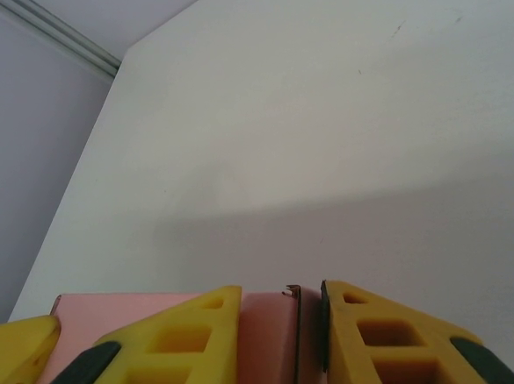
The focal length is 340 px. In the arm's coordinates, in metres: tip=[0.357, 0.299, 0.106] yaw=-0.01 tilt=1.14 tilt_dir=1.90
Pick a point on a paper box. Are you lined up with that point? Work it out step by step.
Paper box: pixel (267, 331)
Where the gripper would land if lowered straight down: (285, 303)
Error right in the picture ≈ 0.001 m
Error up in the picture ≈ -0.008 m
Picture right, in the arm's axes = (cos(yaw), sin(yaw)) = (cos(-0.01), sin(-0.01)) = (1.000, -0.010)
Picture up, in the arm's axes = (-sin(yaw), cos(yaw)) = (0.010, 1.000)
Move = error right · picture right + error up · picture up = 0.001 · (1.000, -0.010) + (-0.008) · (0.010, 1.000) = (0.001, -0.008) m
New position = tip + move = (0.357, 0.299) + (0.001, -0.008) = (0.358, 0.291) m
Length of the move = √(0.001² + (-0.008)²) = 0.008 m
Lined up (within 0.02 m)? 0.008 < 0.02, so yes
